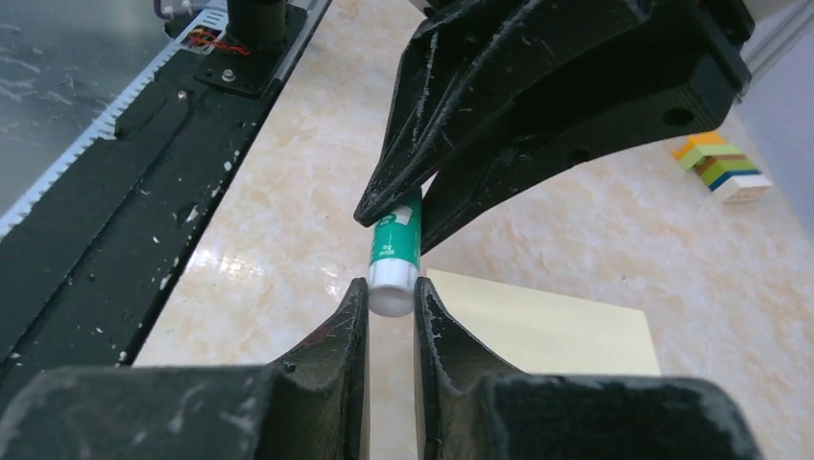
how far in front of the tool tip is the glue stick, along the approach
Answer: I'd say 0.021 metres.
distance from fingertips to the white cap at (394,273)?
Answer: My estimate: 0.009 metres.
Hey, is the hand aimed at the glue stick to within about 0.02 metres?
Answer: yep
